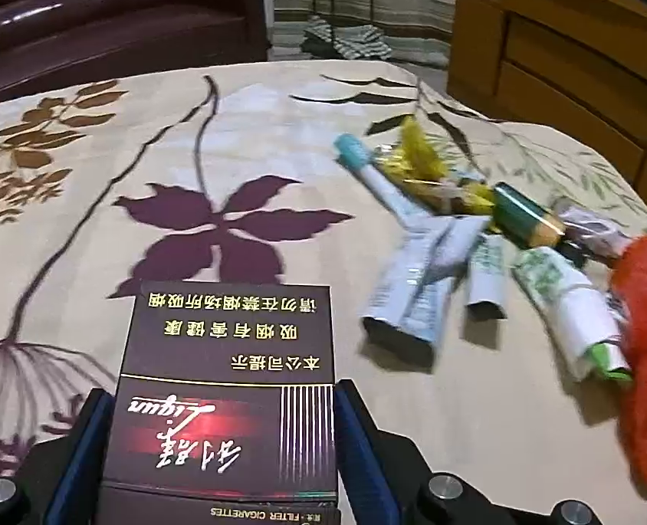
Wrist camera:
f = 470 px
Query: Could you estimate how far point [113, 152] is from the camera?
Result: 12.1 inches
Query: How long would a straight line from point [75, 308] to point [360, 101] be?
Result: 12.6 inches
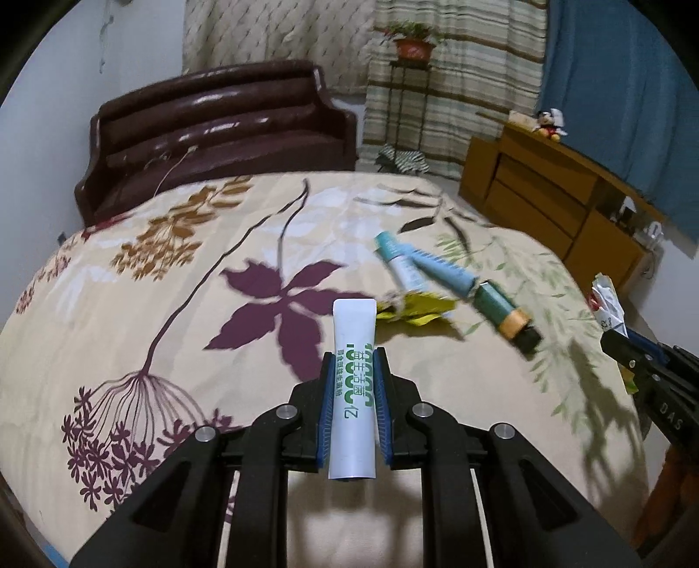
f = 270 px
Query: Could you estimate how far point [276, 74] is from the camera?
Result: 59.0 inches
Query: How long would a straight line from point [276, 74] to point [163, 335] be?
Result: 88.1 inches
